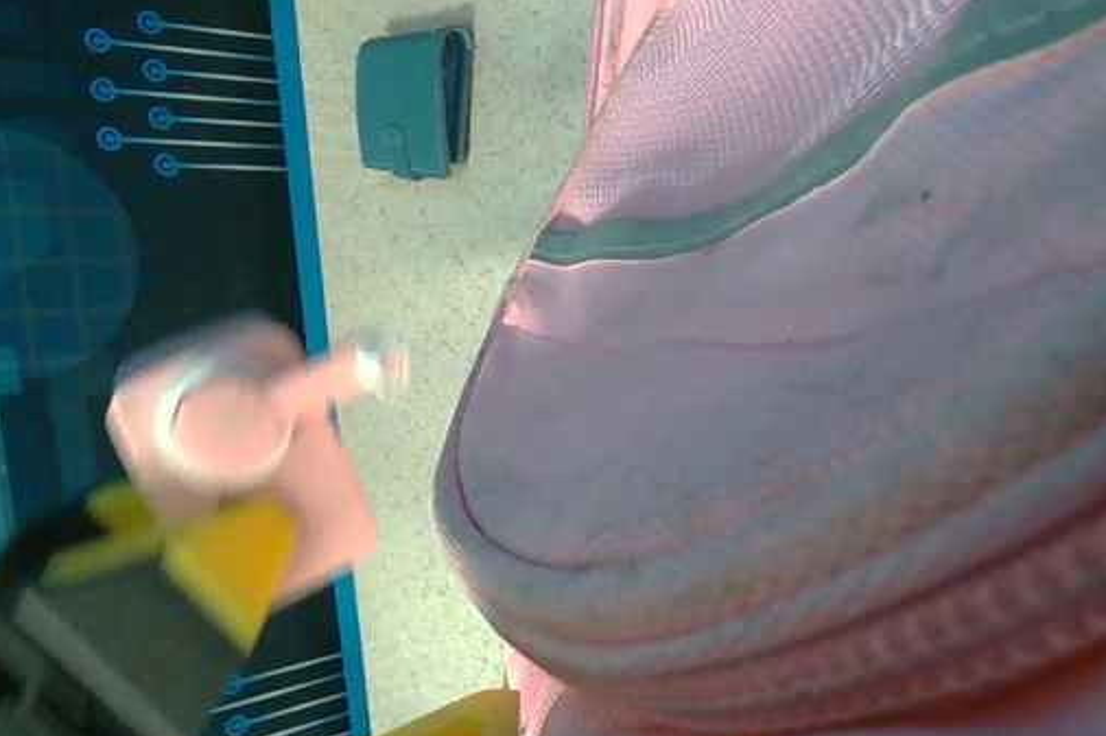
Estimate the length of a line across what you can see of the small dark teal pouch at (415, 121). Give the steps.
Actual size ≈ 7.9 cm
Endpoints: (415, 31), (415, 180)
Size in pixels = 180 − 31 = 149 px
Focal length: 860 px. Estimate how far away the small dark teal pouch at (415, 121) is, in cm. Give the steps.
Depth = focal length × actual size / size in pixels = 860 × 7.9 / 149 = 45.6 cm
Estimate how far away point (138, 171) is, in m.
0.672
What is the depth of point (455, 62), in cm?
45.4
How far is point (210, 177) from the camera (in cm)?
70.3
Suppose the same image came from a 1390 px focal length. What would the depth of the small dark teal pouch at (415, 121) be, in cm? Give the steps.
Depth = focal length × actual size / size in pixels = 1390 × 7.9 / 149 = 73.7 cm
